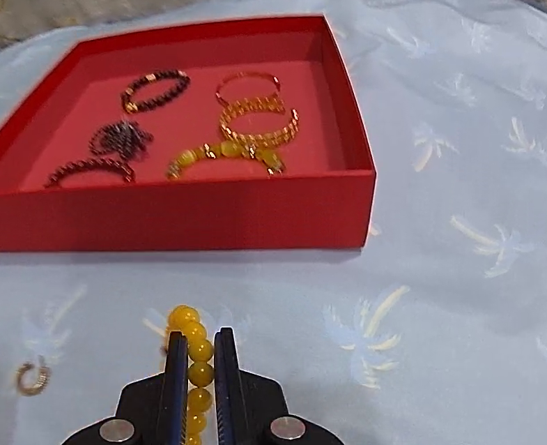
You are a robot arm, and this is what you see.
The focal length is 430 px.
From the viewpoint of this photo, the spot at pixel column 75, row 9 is 520 millimetres away.
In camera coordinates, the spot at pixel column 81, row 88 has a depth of 378 millimetres.
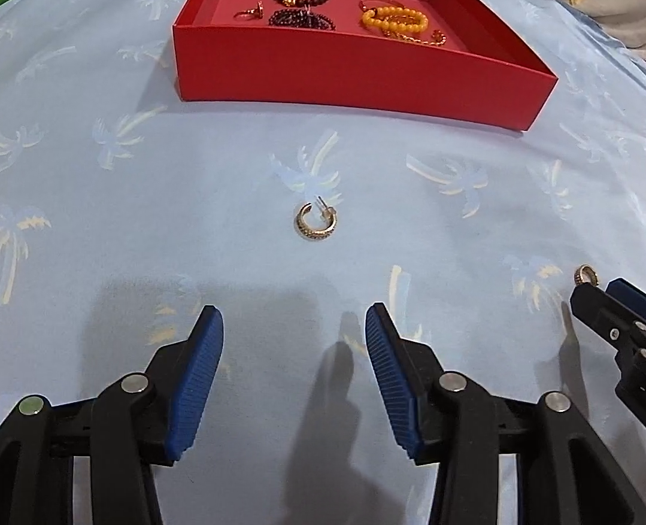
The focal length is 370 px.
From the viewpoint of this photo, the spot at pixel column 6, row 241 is 129 millimetres away.
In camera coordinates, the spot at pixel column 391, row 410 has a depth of 91 millimetres.
